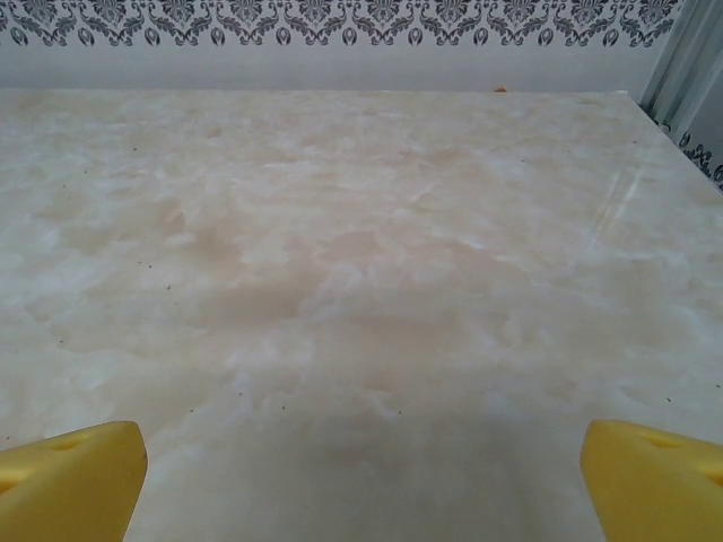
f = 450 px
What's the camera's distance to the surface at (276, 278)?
approximately 245 mm
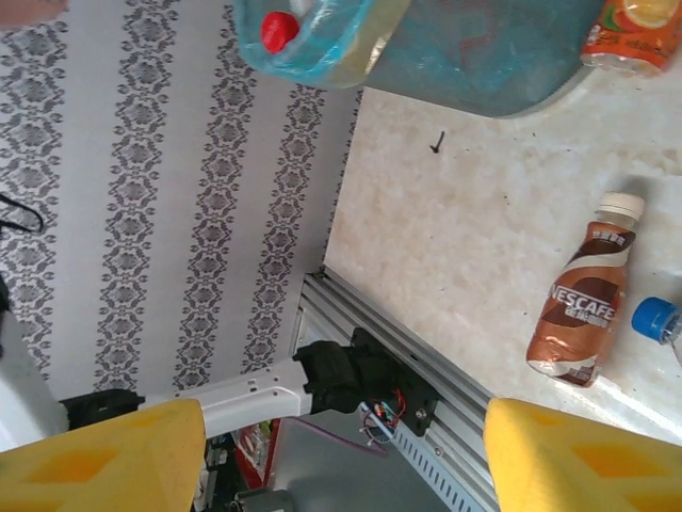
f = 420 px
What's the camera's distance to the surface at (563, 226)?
approximately 411 mm
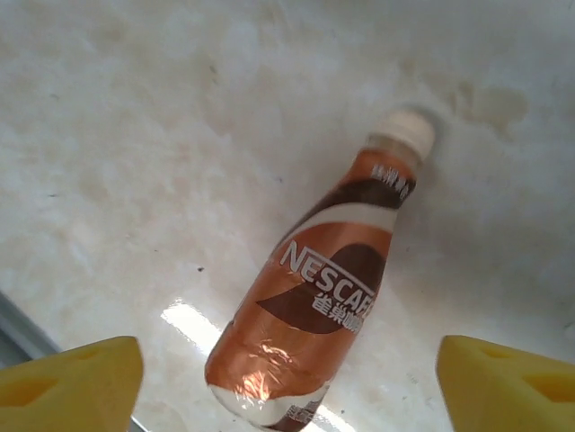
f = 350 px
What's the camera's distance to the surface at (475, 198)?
approximately 197 mm
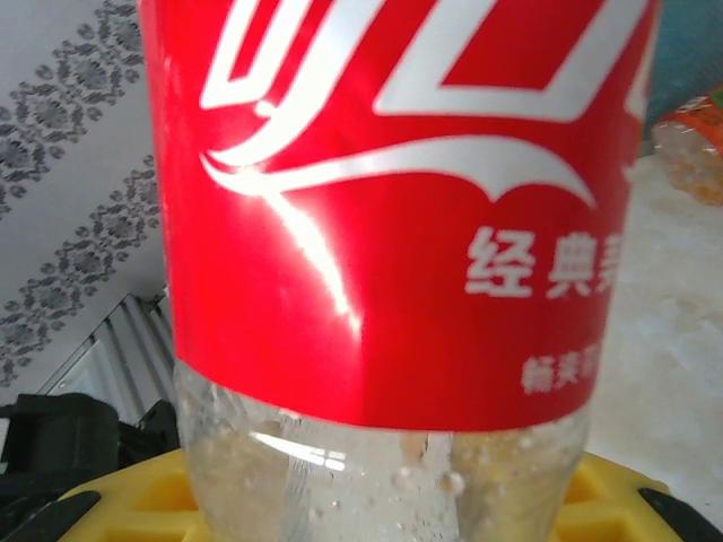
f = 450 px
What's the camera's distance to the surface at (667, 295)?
approximately 271 mm
